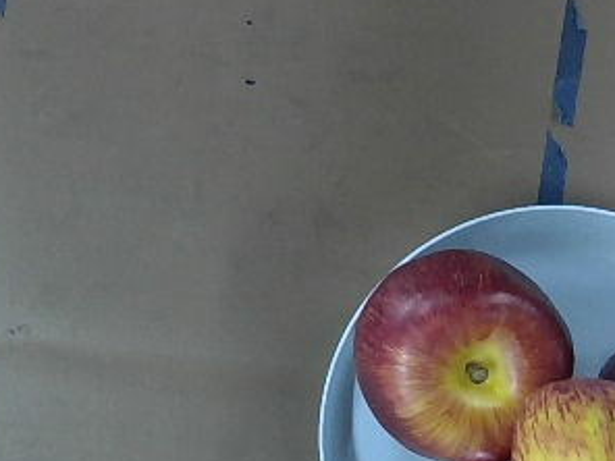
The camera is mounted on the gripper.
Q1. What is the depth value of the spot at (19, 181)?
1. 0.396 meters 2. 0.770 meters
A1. 1.

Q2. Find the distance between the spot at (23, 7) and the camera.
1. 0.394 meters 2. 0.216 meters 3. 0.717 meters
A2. 1.

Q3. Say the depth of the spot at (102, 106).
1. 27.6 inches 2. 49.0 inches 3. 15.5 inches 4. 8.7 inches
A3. 3.

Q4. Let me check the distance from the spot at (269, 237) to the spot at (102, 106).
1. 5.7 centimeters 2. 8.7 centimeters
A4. 2.

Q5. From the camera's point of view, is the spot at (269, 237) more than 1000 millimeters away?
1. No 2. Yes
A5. 1.

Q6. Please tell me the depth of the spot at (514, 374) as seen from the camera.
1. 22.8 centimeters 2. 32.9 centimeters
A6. 2.

